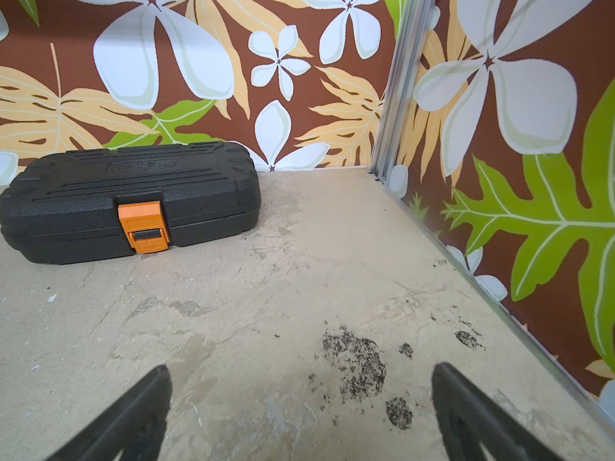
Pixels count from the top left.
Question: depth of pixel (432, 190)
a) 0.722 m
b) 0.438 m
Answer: b

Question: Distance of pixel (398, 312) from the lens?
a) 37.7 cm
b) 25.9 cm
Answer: b

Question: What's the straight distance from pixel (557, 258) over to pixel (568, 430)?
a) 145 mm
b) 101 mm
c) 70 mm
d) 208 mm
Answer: a

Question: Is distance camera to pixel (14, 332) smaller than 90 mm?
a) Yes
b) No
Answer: b

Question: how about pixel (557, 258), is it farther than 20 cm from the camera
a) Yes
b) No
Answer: a

